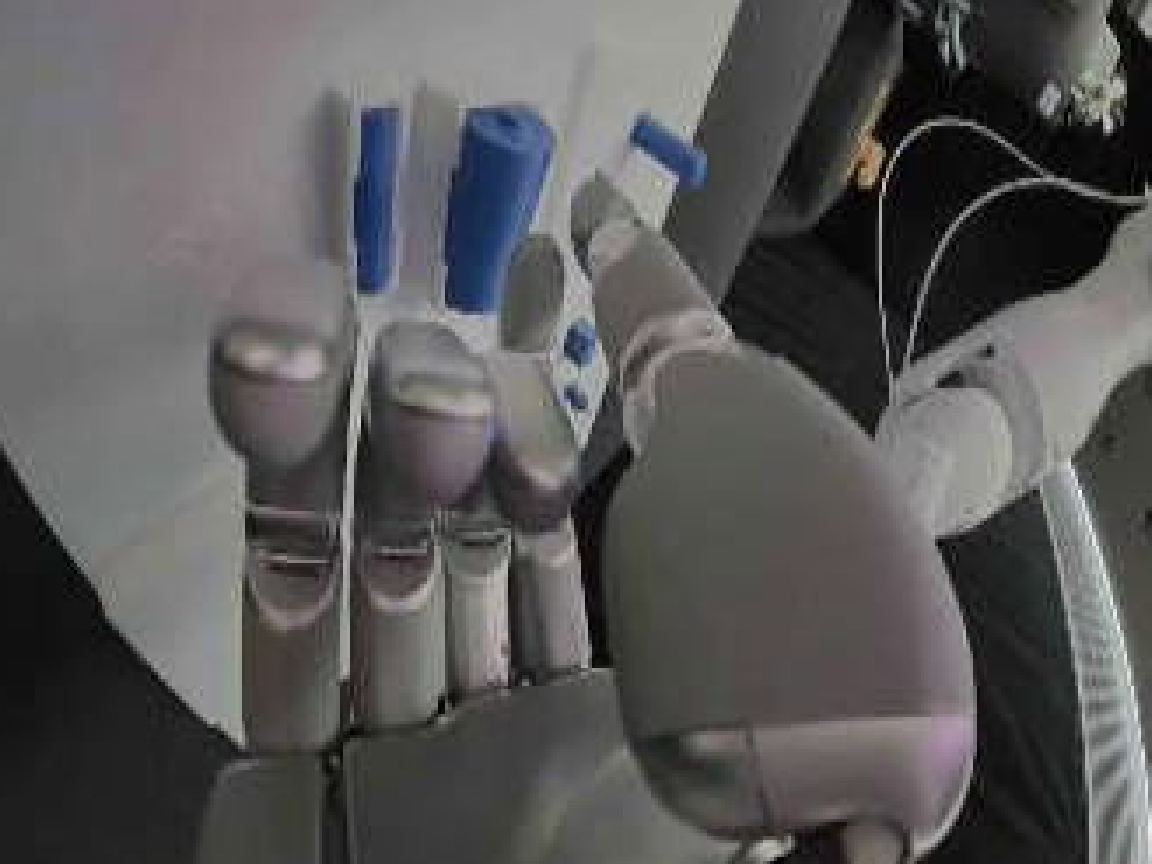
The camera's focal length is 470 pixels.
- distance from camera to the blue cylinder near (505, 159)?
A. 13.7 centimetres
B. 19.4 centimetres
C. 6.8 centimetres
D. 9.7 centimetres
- A
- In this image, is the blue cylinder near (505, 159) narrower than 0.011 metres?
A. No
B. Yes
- A
